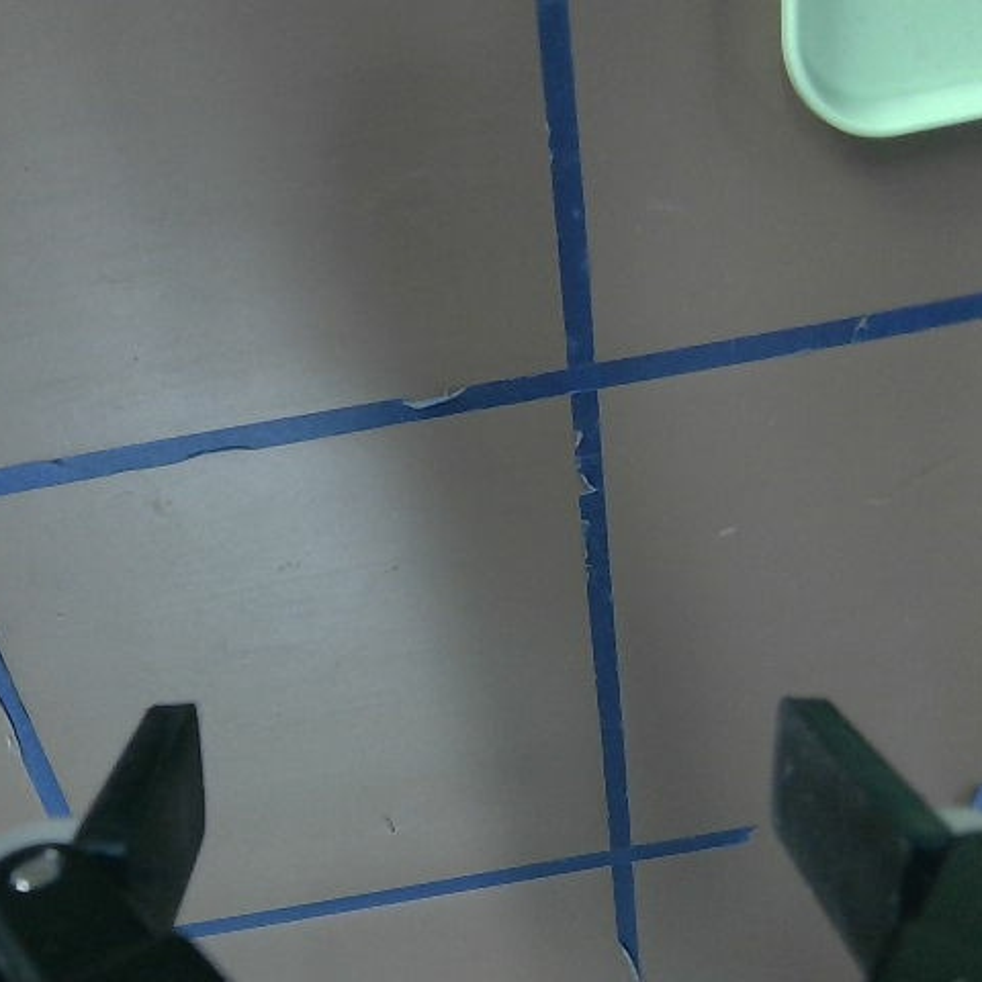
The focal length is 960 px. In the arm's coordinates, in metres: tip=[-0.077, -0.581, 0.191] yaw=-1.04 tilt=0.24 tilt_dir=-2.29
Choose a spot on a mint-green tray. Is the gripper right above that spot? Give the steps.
Mint-green tray: pixel (880, 66)
Going straight down, the gripper lands at: (417, 367)
Offset right in the picture ≈ 0.150 m
Offset up in the picture ≈ 0.093 m
Picture right, in the arm's axes = (cos(yaw), sin(yaw)) = (cos(-1.04), sin(-1.04)) = (0.506, -0.862)
Picture up, in the arm's axes = (-sin(yaw), cos(yaw)) = (0.862, 0.506)
Move = offset right × picture right + offset up × picture up = 0.150 × (0.506, -0.862) + 0.093 × (0.862, 0.506) = (0.156, -0.082) m
New position = tip + move = (-0.077, -0.581) + (0.156, -0.082) = (0.079, -0.663) m
Length of the move = √(0.156² + (-0.082)²) = 0.176 m
Lined up (within 0.02 m)? 0.176 ≥ 0.02, so no
